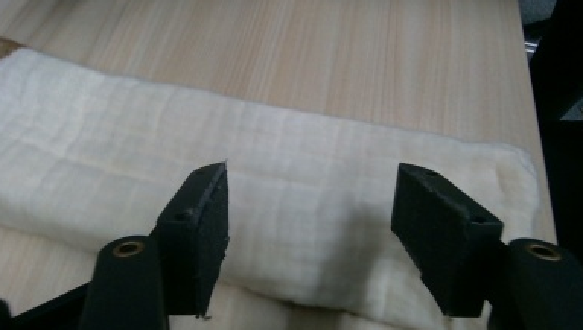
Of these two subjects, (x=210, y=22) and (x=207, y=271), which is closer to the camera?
(x=207, y=271)

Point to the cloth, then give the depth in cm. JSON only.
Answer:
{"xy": [162, 151], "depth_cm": 14.4}

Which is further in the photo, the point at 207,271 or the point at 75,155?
the point at 75,155

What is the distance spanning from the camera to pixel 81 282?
11.9cm

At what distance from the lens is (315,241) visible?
0.439 feet

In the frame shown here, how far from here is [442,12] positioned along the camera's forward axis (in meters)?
0.20

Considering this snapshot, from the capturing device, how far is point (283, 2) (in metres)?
0.19

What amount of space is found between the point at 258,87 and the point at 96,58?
8.2 centimetres

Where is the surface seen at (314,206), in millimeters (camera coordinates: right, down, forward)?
(10, 17, 140)

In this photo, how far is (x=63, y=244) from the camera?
0.12 meters

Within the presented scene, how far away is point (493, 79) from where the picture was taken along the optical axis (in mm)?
180

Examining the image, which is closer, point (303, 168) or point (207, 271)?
point (207, 271)

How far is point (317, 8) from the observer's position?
0.19 m

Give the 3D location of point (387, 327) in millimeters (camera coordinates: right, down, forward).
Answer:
(36, 61, 123)

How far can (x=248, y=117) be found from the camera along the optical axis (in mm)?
155

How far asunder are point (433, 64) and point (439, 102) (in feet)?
0.08

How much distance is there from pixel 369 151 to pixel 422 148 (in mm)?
26

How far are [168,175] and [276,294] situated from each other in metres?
0.07
